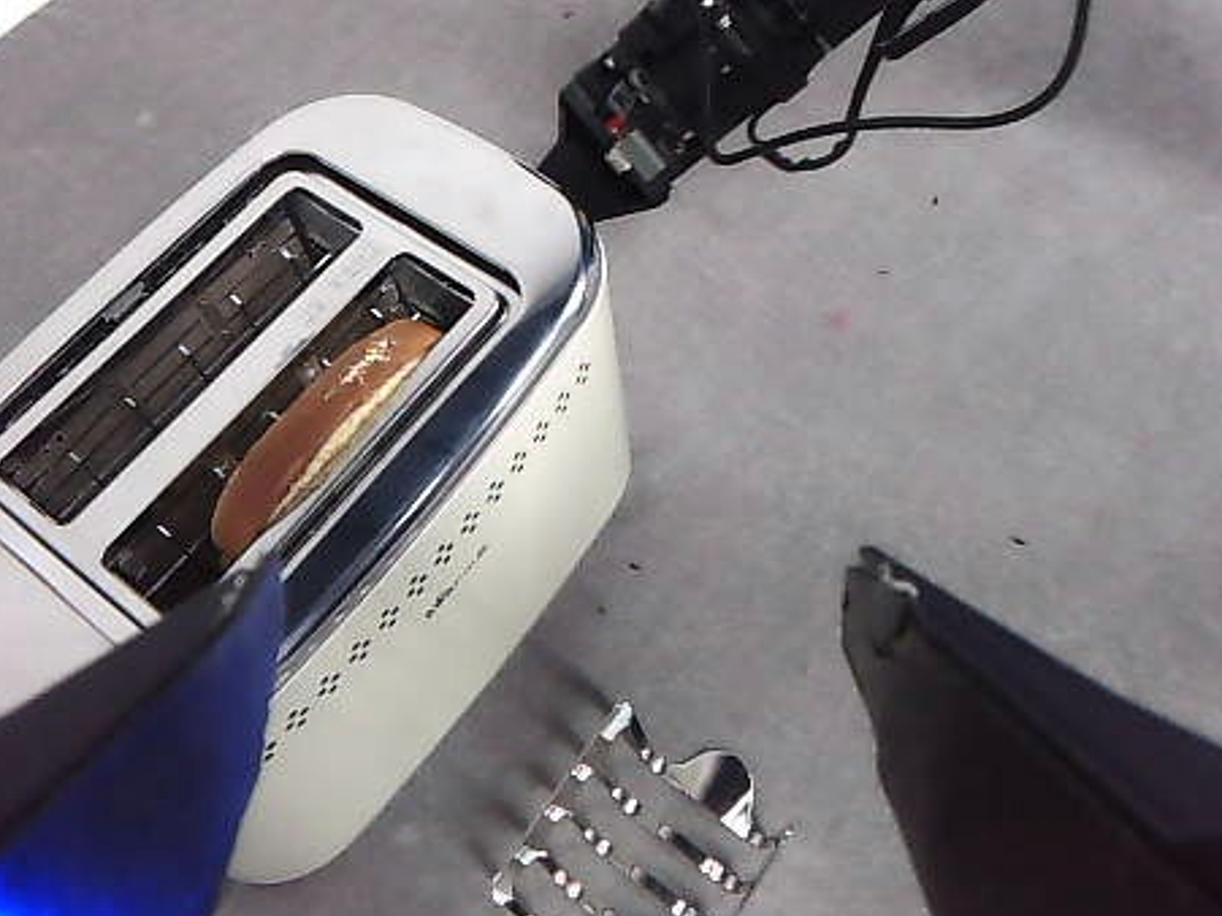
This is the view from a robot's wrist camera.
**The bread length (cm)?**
Roughly 9.6 centimetres

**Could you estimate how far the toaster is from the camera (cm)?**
Roughly 38.1 centimetres

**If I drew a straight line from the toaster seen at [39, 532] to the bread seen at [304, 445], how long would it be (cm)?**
Roughly 8.4 centimetres

